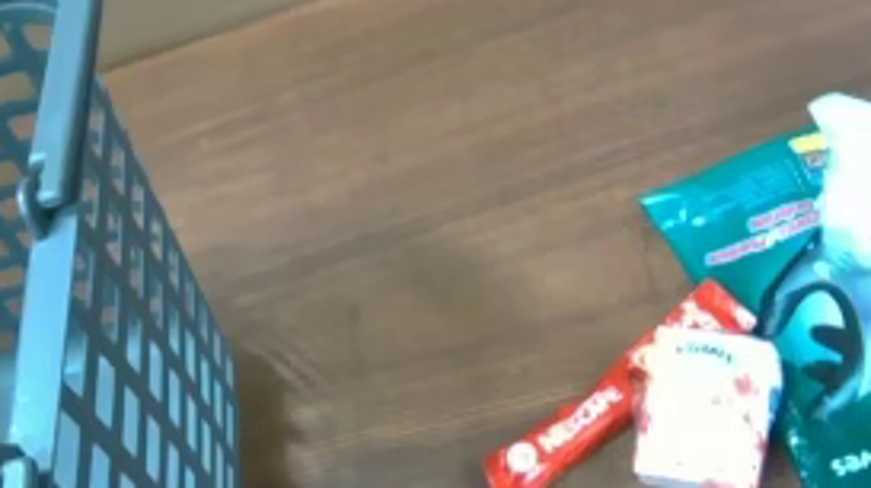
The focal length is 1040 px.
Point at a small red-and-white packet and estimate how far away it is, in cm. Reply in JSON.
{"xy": [713, 393], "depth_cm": 47.6}
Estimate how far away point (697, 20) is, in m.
0.634
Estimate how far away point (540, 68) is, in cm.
65.7
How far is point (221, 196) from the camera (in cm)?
69.6
